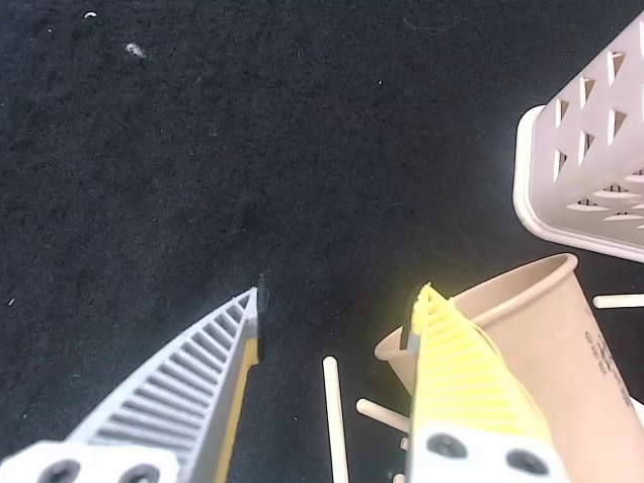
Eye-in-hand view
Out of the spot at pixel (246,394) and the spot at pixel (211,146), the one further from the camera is the spot at pixel (211,146).
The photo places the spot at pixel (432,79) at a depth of 24 centimetres.
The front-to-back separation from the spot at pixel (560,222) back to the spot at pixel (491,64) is 3 centimetres.
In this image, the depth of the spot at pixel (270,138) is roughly 22 centimetres.
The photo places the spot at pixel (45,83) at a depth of 21 centimetres.
